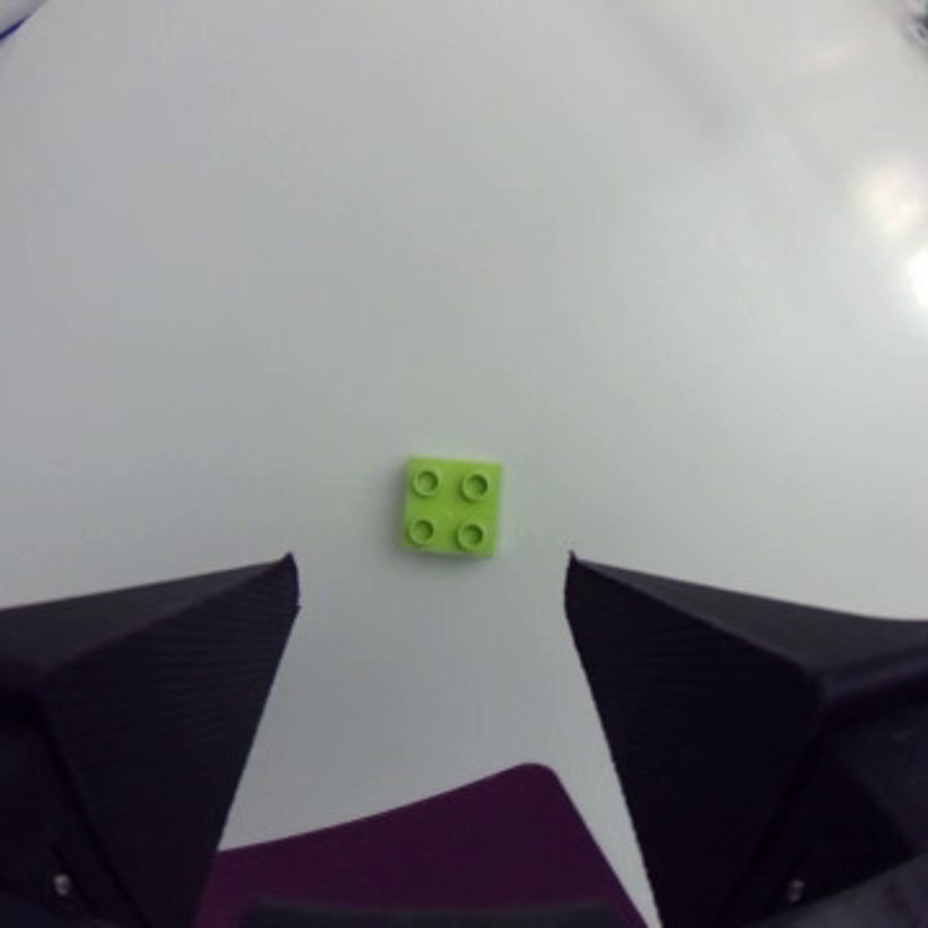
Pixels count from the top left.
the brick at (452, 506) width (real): 3.4 centimeters
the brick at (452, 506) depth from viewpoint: 20.2 centimeters
